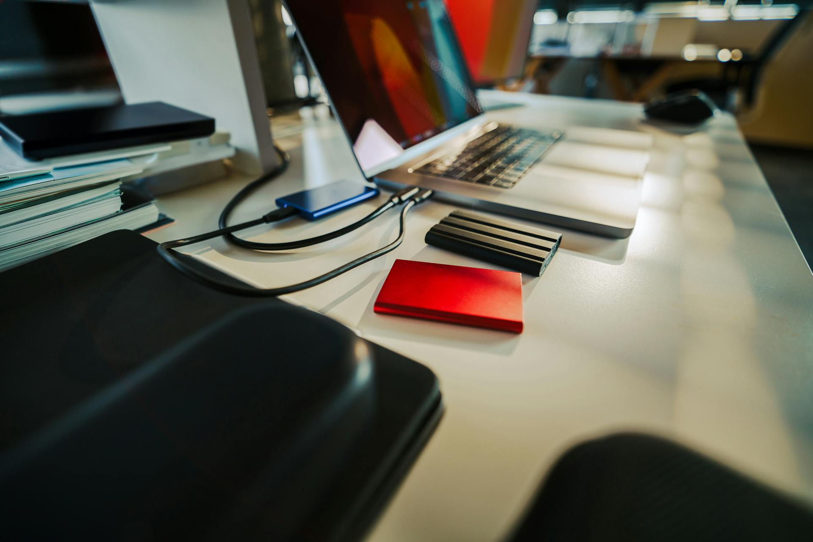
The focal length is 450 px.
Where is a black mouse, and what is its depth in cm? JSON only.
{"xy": [681, 107], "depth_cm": 64.0}
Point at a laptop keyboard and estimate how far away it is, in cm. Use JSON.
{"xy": [494, 157], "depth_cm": 43.1}
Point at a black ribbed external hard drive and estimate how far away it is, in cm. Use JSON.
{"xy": [495, 241], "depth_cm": 29.7}
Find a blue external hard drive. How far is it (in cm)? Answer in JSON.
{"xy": [327, 198], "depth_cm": 36.2}
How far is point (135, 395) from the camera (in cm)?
20.3
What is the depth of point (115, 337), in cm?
22.9
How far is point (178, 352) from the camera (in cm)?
22.3
